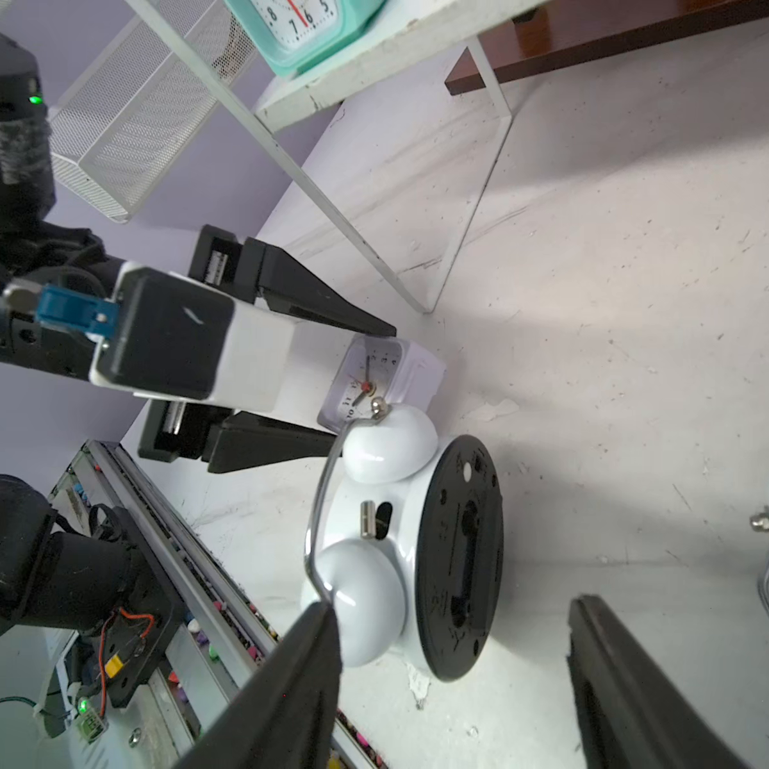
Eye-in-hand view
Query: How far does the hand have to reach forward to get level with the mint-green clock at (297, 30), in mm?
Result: approx. 170 mm
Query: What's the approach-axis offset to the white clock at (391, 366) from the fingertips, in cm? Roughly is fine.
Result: approx. 16 cm
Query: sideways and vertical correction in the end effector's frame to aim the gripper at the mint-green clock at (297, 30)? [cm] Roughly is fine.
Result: left: 7 cm and up: 13 cm
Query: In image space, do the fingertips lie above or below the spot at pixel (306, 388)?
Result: below
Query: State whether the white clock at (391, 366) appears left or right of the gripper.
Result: left
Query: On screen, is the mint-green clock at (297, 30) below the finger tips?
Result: no
